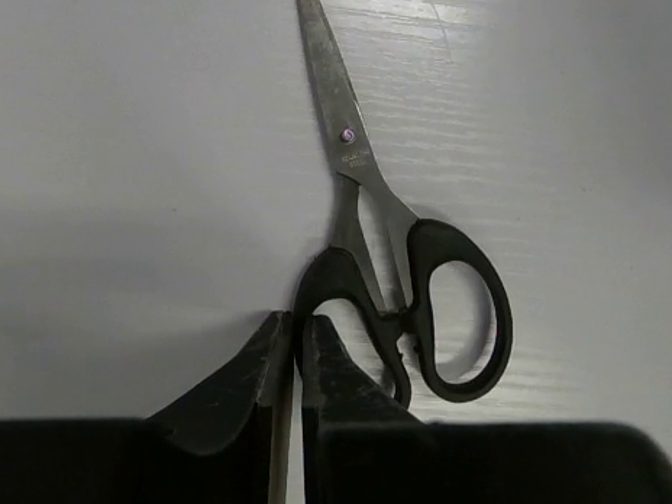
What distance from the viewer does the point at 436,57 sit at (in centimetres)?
14.5

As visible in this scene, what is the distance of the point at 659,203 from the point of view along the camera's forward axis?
0.537ft

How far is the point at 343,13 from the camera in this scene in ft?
0.458

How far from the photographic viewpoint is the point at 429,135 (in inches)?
5.86

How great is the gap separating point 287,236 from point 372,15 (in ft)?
0.194

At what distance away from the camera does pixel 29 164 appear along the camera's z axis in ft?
0.437

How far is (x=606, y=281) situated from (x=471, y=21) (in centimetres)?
8.3

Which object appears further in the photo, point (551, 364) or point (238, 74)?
point (551, 364)

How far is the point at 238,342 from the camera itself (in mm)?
150

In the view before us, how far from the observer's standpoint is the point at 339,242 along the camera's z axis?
14.8 cm

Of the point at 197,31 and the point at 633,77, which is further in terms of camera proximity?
the point at 633,77

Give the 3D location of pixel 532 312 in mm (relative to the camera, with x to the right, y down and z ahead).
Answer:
(56, 17, 163)

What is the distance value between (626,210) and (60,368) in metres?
0.160

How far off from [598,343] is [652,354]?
19mm

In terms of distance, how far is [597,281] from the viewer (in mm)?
165

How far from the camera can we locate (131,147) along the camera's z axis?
13.6cm

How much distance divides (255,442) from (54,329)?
0.306 feet

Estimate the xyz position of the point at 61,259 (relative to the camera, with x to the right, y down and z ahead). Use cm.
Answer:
(-6.8, 0.2, 13.8)

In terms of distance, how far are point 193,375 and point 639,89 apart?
5.66 inches

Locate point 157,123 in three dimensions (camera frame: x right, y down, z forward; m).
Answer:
(-0.043, -0.031, 0.137)
